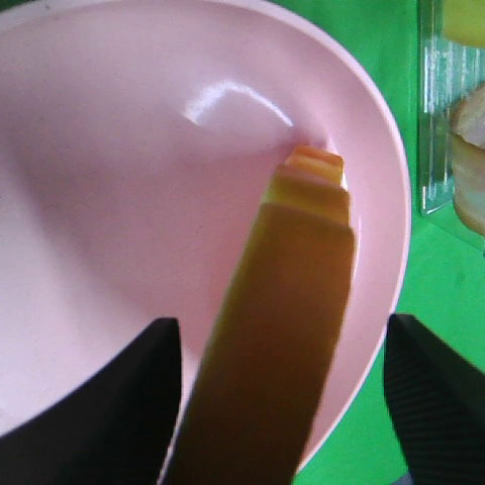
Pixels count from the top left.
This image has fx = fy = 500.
Q: Measure how far the plate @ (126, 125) is from the gripper's fingertips. Report lengths in cm. Digits only.
A: 8.0
